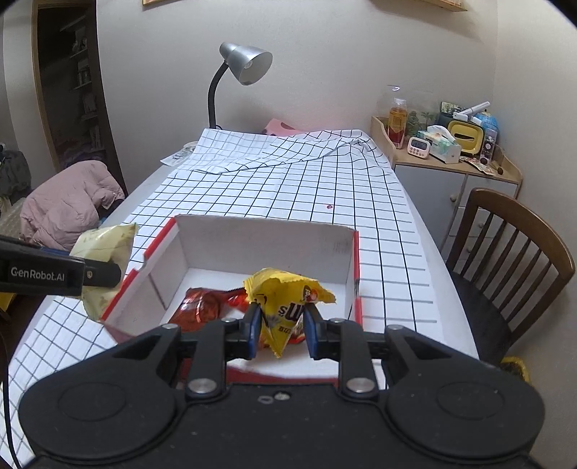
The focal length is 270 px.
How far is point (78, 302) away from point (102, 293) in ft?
1.13

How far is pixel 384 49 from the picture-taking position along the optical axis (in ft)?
2.64

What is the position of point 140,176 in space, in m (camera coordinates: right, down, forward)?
(-0.760, -0.367, 1.254)

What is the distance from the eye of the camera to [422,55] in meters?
0.79

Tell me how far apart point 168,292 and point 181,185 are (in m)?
0.43

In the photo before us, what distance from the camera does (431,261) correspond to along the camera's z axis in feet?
1.49

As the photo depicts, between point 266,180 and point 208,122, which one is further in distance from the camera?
point 208,122

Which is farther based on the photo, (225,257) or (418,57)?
(418,57)

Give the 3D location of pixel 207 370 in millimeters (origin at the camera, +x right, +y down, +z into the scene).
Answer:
(-20, 32, 63)

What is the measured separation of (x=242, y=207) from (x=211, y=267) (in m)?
0.21

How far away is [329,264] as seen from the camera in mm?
402

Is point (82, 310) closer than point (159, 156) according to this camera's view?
Yes

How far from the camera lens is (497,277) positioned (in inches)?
28.42

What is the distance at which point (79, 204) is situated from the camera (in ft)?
2.80

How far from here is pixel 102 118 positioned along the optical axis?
2.11 m

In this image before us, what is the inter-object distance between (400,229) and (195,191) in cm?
51.9

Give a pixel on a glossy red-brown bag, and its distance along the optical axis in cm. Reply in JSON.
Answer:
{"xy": [202, 307], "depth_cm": 33.3}

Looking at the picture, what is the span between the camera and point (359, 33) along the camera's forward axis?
77.8 centimetres

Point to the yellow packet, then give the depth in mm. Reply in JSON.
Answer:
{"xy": [285, 299], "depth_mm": 136}
